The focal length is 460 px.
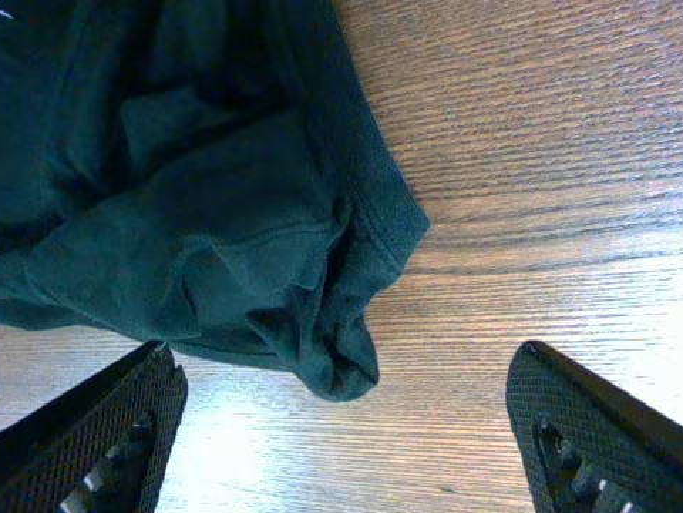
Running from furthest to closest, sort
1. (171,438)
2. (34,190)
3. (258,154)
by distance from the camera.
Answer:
1. (34,190)
2. (258,154)
3. (171,438)

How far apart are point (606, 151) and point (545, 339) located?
70 millimetres

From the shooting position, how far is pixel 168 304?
202 mm

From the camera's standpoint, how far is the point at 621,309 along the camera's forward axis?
16.0cm

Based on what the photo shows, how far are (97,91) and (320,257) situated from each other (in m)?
0.12

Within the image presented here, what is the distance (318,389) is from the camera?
195mm

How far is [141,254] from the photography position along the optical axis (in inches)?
7.62

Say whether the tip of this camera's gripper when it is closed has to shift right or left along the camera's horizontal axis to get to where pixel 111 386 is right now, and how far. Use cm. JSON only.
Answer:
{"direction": "left", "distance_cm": 3.6}

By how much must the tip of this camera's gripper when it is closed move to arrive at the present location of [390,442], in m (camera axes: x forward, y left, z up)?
(0.113, -0.022, -0.049)

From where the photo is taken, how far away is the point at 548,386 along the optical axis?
0.262 ft

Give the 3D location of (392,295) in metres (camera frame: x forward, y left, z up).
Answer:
(0.187, -0.020, -0.016)

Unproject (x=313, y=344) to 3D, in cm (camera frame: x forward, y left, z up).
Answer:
(18.4, 1.1, -3.5)

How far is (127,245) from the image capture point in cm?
19.7

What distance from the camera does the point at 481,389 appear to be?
186mm

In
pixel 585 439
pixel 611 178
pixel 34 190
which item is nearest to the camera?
pixel 585 439

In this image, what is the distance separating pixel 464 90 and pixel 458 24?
21mm

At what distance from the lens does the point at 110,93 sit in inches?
7.63

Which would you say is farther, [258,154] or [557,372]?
[258,154]

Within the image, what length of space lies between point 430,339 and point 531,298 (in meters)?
0.04

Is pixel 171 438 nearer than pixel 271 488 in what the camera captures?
Yes

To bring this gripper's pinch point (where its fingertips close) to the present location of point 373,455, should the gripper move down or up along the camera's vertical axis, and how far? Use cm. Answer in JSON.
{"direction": "down", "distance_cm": 5.7}

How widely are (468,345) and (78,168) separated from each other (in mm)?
188

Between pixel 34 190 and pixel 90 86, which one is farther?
pixel 34 190

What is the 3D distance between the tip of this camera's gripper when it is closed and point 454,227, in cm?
9.8

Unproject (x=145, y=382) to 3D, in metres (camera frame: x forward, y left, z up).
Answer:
(0.080, 0.034, -0.022)

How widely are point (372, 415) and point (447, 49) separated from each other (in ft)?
0.50

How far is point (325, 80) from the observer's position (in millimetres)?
165
